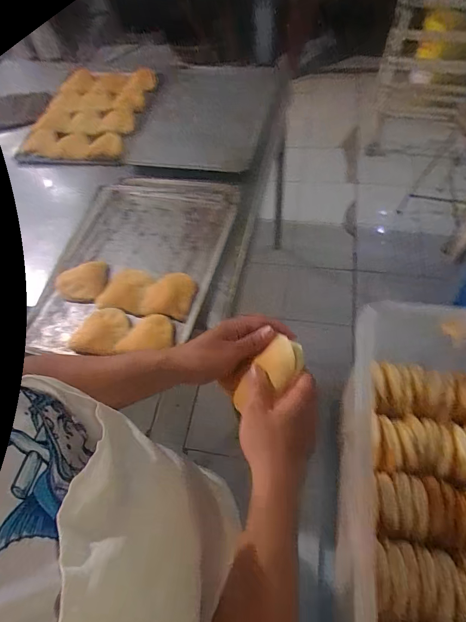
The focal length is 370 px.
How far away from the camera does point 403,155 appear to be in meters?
2.035

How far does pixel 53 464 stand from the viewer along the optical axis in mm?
279

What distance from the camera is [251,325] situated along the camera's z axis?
0.452 meters

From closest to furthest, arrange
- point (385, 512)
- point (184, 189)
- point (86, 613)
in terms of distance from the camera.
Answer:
point (86, 613)
point (385, 512)
point (184, 189)

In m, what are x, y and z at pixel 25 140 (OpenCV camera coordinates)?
(-0.618, -0.506, 1.088)

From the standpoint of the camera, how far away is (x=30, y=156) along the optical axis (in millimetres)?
1043

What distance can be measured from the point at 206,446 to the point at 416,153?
1.863 m

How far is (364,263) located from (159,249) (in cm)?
128.5

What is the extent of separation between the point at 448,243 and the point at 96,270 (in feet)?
5.342

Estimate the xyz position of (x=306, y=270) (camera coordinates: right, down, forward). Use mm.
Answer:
(365, -200, 1826)

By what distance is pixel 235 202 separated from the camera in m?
0.836

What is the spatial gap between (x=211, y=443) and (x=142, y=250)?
87.0cm

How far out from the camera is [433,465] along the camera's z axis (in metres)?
0.588

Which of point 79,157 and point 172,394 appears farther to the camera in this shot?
point 172,394

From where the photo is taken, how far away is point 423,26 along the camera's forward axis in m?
1.757

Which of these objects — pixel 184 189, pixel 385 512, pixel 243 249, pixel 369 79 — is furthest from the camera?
pixel 369 79

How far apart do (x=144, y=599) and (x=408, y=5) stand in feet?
7.689

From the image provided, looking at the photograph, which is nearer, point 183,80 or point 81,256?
point 81,256

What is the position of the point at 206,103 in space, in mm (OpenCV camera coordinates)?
(-87, -668, 1180)

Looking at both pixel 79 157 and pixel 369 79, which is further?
pixel 369 79

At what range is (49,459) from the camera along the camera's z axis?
0.278 metres

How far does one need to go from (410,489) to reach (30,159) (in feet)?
3.964

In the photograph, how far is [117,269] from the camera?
0.788 m
